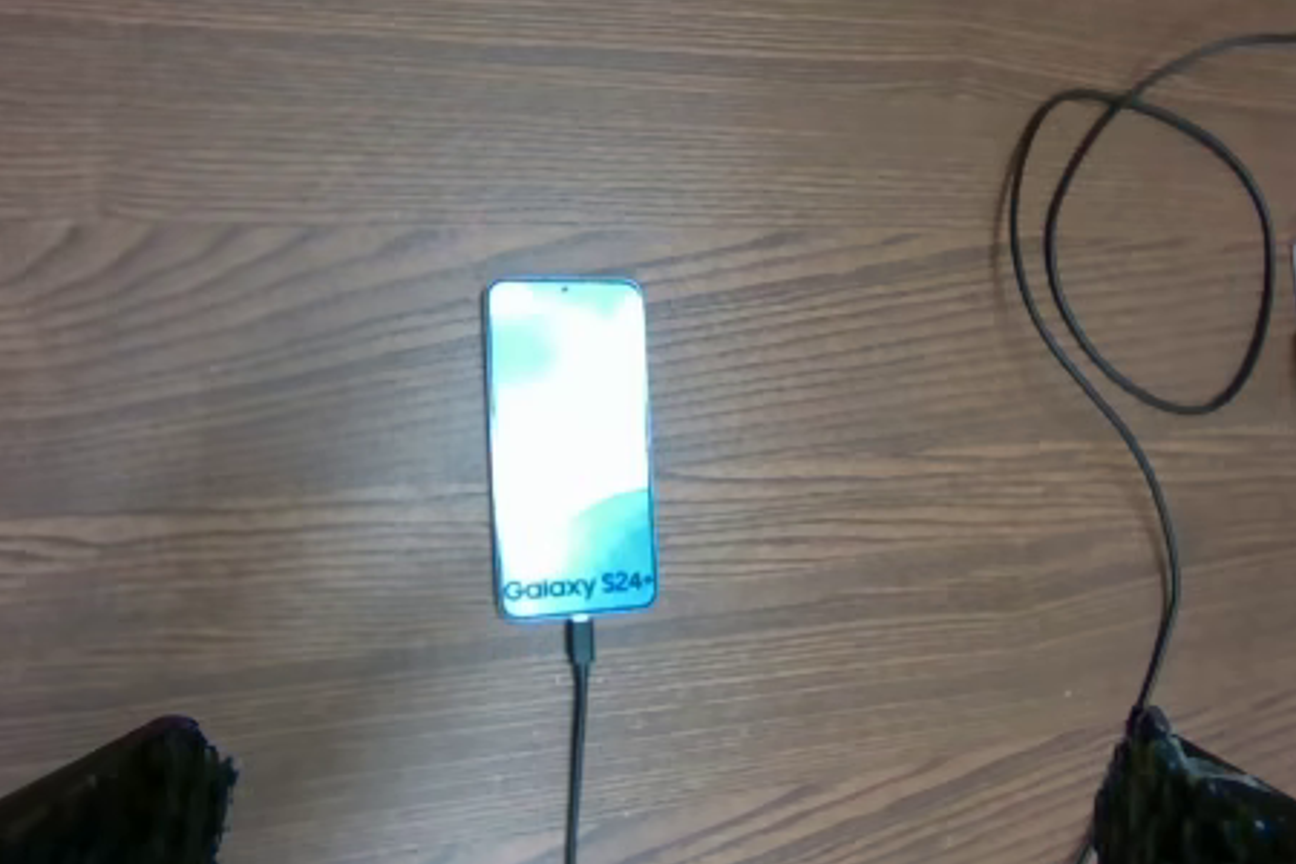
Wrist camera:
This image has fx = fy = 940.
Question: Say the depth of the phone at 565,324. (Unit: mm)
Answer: approx. 446mm

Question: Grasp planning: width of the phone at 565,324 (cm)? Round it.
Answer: approx. 8cm

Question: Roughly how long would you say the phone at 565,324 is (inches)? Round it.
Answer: approx. 6in

